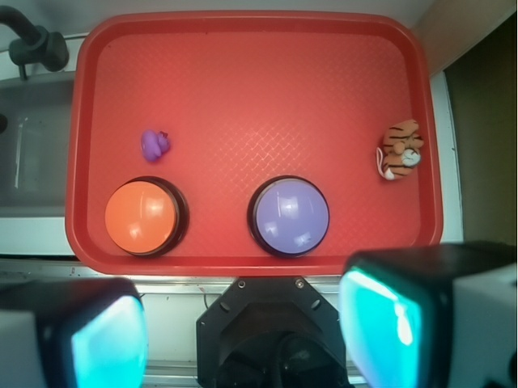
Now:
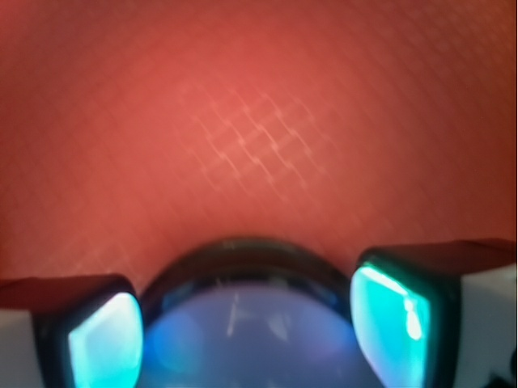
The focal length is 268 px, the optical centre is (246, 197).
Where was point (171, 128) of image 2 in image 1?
[255, 157]
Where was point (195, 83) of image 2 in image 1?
[260, 143]
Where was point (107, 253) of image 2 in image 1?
[241, 198]
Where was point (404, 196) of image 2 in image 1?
[329, 167]
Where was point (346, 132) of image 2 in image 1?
[308, 150]
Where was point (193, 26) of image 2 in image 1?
[256, 126]
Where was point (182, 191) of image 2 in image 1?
[262, 175]
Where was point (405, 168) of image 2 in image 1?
[328, 158]
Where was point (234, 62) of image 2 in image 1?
[271, 135]
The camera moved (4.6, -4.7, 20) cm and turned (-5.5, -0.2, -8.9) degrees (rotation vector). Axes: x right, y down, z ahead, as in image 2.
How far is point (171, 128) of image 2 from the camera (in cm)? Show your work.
Match in image 1: (255, 157)
Lens distortion: small
With the camera's turn undone = (255, 157) rotated by (5.5, 0.2, 8.9) degrees = (264, 132)
Parallax in x = 264 - 171 = 93 px
Pixels from centre = 264 - 246 = 18 px
Depth = (focal length · move right - pixels from centre · move ahead) / parallax = (268 · 4.6 - 18 · 20) / 93 = (1232.8 - 360) / 93 = 872.8 / 93 = 9.4 cm
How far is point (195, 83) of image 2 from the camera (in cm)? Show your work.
Match in image 1: (260, 143)
Lens distortion: small
With the camera's turn undone = (260, 143) rotated by (5.5, 0.2, 8.9) degrees = (272, 119)
Parallax in x = 272 - 195 = 77 px
Pixels from centre = 272 - 246 = 26 px
Depth = (focal length · move right - pixels from centre · move ahead) / parallax = (268 · 4.6 - 26 · 20) / 77 = (1232.8 - 520) / 77 = 712.8 / 77 = 9.3 cm
